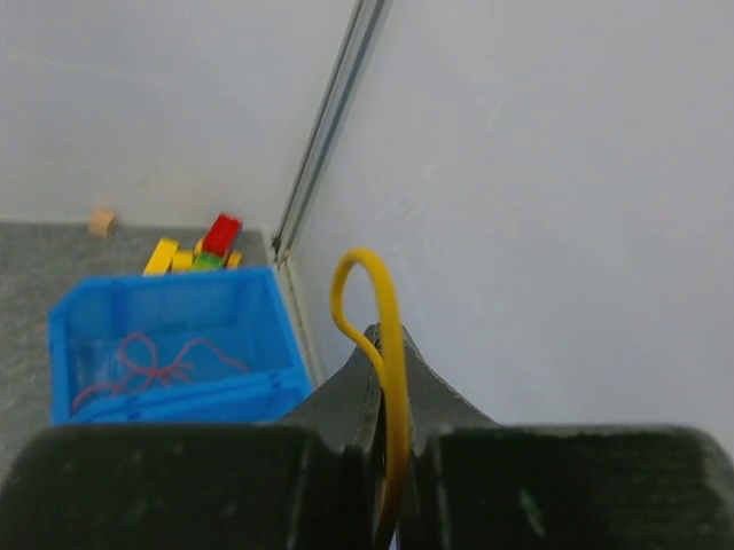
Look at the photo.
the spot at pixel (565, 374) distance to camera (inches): 13
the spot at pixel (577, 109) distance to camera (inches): 13
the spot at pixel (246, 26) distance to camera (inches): 22
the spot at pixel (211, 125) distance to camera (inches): 25
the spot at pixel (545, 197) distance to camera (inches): 14
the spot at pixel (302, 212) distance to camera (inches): 31
